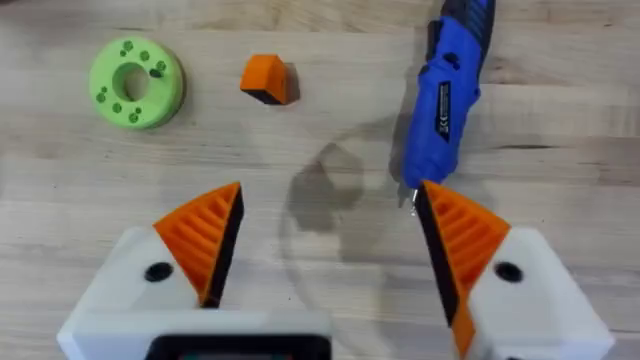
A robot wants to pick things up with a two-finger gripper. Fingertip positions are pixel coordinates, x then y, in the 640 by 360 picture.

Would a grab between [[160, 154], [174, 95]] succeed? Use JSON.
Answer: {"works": false, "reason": "finger_hits_object"}

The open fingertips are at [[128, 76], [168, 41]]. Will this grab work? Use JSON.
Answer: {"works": false, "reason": "finger_hits_object"}

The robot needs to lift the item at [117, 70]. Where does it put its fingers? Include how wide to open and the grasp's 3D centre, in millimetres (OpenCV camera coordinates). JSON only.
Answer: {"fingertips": [[141, 84], [155, 32]], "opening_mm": 54, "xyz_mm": [-175, -116, 364]}

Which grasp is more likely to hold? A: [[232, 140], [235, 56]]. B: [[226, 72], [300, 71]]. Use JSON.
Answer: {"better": "B", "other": "slips"}

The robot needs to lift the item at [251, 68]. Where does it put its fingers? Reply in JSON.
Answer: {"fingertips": [[238, 75], [287, 74]]}

